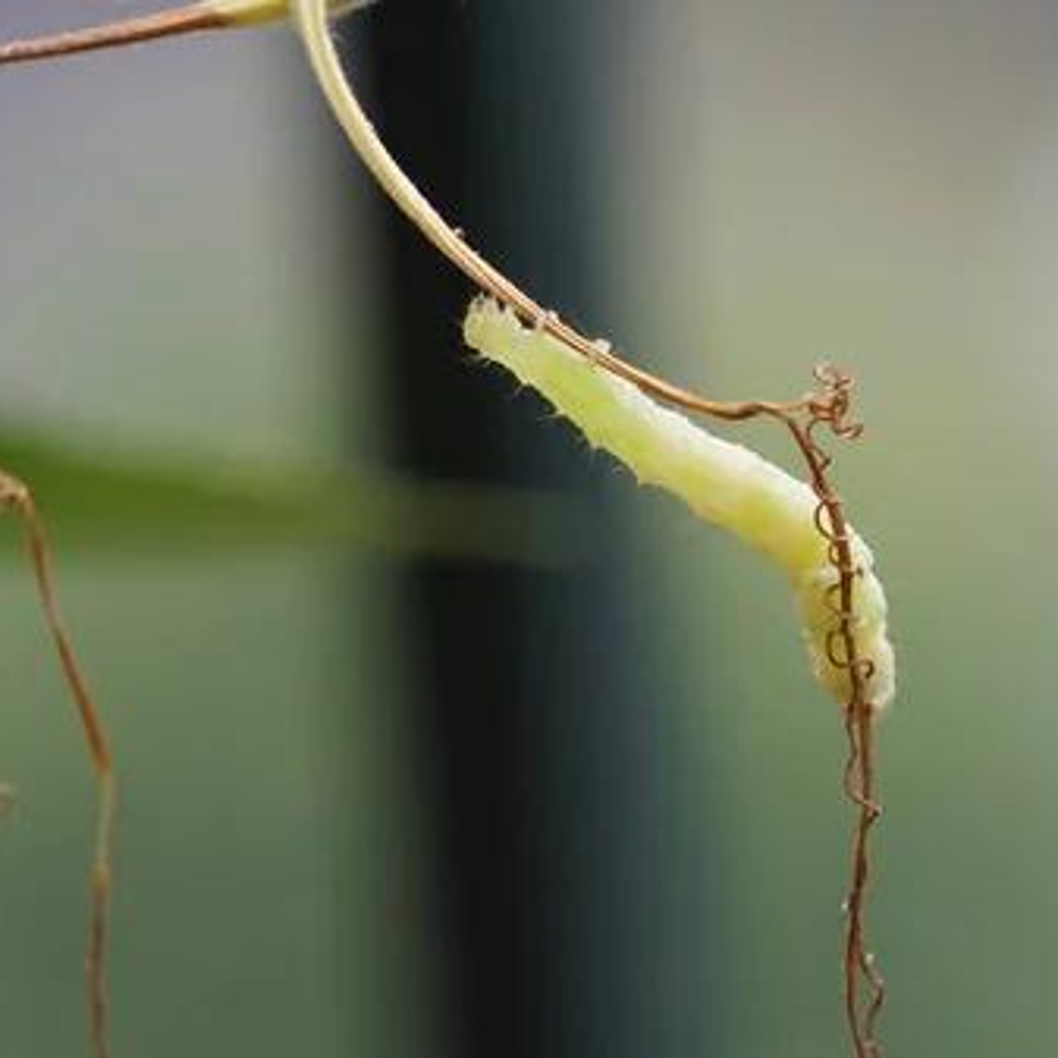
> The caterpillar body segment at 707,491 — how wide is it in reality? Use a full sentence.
The true width of the caterpillar body segment at 707,491 is 0.3cm.
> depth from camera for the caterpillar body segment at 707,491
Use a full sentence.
The caterpillar body segment at 707,491 is at a depth of 11.6cm.
